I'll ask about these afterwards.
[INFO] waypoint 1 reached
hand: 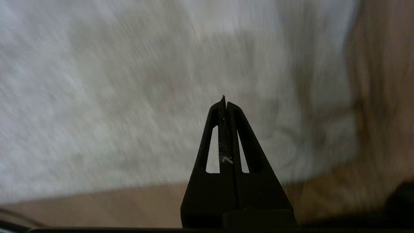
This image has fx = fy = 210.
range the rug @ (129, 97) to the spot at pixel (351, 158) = 34.7 centimeters
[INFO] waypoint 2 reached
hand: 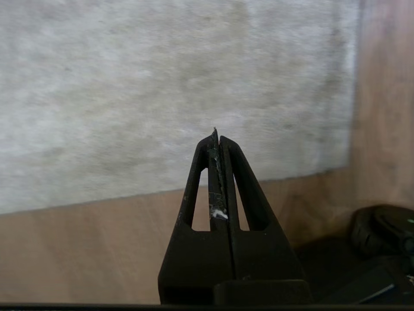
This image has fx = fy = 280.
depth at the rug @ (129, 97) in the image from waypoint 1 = 31.6 centimeters
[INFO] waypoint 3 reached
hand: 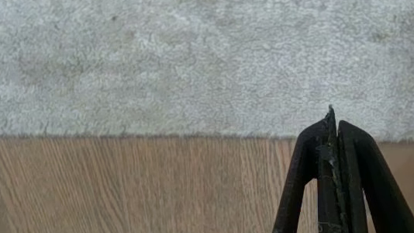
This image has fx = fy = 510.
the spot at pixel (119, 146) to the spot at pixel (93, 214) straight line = 8.9 centimeters
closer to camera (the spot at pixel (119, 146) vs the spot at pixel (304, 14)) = The spot at pixel (304, 14)
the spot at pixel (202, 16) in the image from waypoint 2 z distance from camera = 40.3 centimeters
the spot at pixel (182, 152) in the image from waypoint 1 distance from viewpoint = 36.0 centimeters
